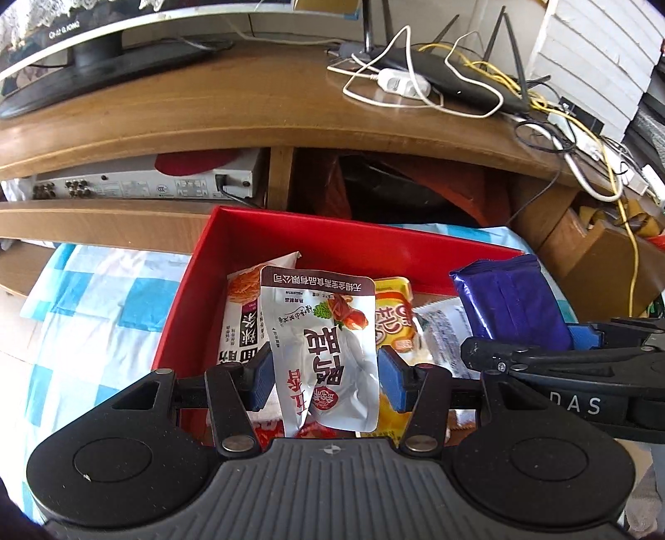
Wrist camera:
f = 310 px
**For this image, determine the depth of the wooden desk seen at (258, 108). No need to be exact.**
Approximately 9 inches

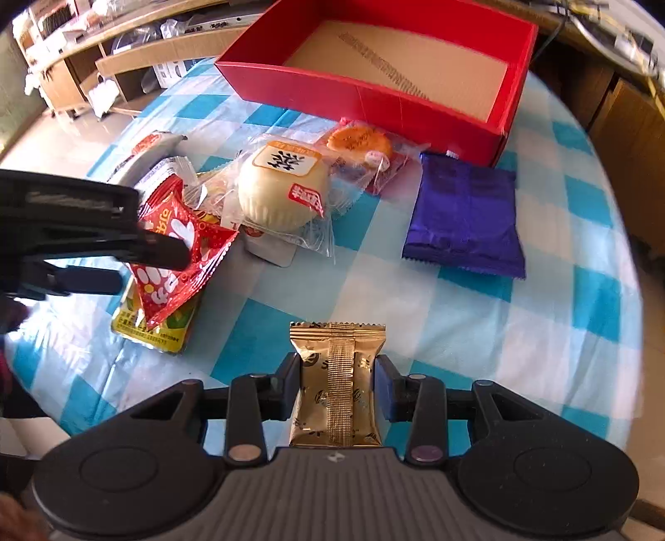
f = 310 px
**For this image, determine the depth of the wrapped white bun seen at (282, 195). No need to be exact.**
Approximately 6 inches

